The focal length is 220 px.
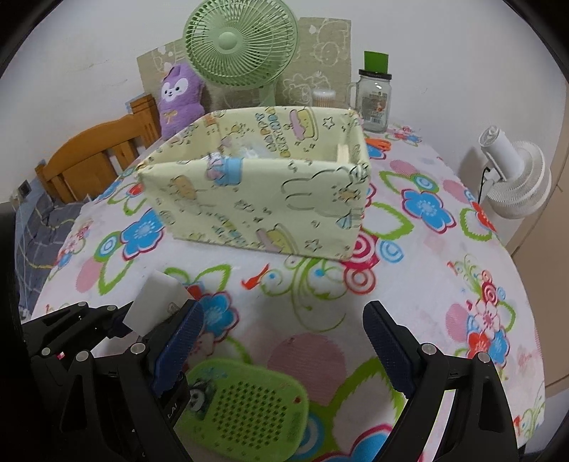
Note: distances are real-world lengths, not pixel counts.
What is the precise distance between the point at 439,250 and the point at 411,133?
38.4 centimetres

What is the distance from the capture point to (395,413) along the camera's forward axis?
10.5 cm

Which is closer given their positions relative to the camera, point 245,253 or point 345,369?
point 345,369

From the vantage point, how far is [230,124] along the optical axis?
0.257m

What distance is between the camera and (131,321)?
0.110m

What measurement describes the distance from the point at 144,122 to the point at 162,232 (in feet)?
1.656

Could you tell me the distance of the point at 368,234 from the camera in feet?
0.707

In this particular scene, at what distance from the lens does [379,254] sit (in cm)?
19.8

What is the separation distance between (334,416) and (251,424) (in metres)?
0.056

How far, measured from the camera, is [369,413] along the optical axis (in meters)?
0.109

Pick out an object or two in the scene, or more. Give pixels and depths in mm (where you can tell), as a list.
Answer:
- box (267,199): 153 mm
- green perforated flat gadget (249,405): 117 mm
- white fan (516,185)
- green lid (376,62)

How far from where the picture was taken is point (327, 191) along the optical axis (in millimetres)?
138

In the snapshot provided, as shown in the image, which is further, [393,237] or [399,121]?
[399,121]

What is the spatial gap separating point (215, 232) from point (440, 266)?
0.745 ft

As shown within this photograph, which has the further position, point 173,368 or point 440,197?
point 440,197

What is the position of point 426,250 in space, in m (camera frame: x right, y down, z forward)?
(0.152, 0.007, 0.195)

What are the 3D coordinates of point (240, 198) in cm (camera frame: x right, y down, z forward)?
(-3.1, -3.3, 15.7)

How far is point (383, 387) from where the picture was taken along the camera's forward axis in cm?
12.0
